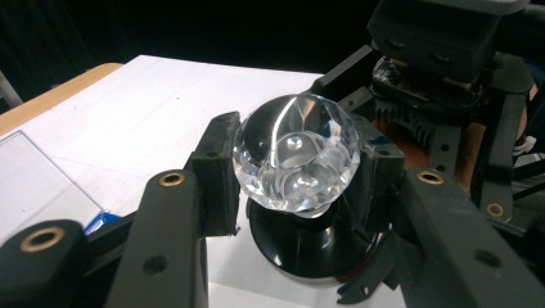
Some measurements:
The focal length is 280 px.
Taking depth into account, what's the distance between the surface at (145, 84) and the surface at (44, 69)? -> ~1.863 m
Check: the surface at (113, 22) nearer than 3 m to camera? True or false? -> True
Say the depth of the surface at (44, 69). -> ~1.758 m
